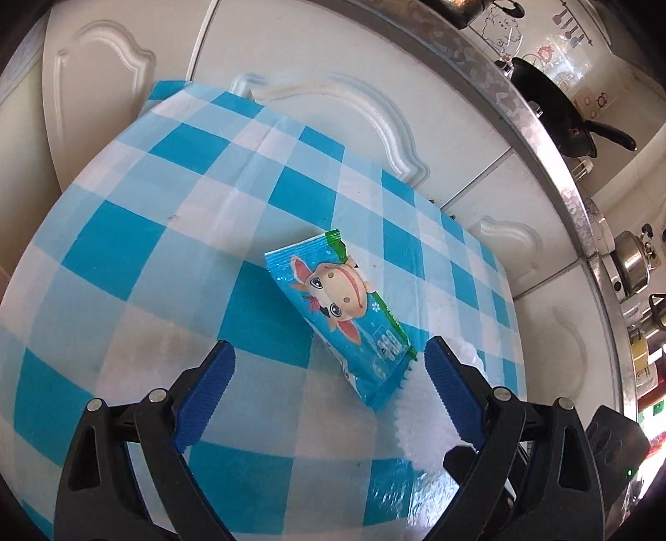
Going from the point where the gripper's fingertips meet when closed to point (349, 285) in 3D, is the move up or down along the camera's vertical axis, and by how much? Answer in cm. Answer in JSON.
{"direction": "up", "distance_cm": 2.6}

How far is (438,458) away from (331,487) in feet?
0.334

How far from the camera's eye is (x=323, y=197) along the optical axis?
226mm

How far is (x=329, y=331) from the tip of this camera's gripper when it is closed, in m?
0.013

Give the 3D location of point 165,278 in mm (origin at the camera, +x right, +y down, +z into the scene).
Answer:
(-94, 4, 124)

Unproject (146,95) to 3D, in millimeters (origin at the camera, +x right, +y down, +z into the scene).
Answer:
(-254, -245, 219)

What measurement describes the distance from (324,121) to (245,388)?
29.2 cm

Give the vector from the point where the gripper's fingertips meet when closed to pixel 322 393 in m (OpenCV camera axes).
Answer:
(-0.004, 0.039, 0.012)

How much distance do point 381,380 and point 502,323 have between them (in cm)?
29.2

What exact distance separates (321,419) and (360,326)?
0.213 ft

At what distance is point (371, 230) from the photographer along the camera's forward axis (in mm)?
239

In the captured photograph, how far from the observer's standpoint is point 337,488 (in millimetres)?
114

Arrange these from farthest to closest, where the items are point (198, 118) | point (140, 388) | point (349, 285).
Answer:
point (198, 118) → point (349, 285) → point (140, 388)

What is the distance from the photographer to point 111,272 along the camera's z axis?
0.107m

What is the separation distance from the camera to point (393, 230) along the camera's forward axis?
0.851 feet

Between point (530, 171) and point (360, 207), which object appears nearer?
point (360, 207)

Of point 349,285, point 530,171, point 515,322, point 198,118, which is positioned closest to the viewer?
point 349,285

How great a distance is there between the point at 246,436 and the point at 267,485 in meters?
0.032

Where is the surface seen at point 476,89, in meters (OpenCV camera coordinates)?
(0.160, -0.198, 0.189)

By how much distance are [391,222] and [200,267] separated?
0.198 meters

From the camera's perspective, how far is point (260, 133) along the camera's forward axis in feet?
0.743

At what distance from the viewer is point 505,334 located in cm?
30.8

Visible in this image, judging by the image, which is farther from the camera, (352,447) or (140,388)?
(352,447)

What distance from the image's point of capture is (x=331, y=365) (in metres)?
0.155

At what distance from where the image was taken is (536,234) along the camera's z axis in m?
0.369

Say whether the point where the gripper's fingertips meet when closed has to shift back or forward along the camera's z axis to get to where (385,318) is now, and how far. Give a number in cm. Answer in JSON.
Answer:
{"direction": "forward", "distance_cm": 4.8}
